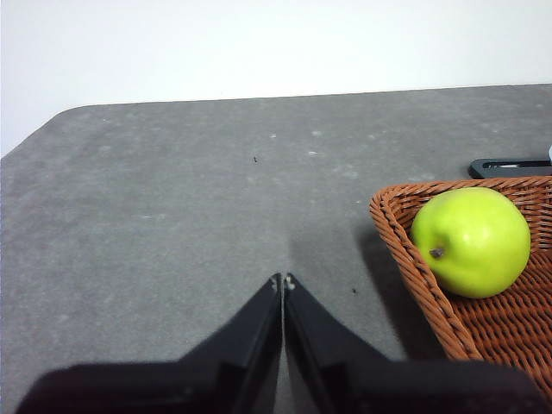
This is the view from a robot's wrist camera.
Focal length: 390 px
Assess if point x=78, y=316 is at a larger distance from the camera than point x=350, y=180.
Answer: no
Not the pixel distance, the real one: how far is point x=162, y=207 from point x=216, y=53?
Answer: about 41.3 cm
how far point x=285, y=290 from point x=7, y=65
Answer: about 80.4 cm
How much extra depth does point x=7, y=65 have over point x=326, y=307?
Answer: about 40.3 cm
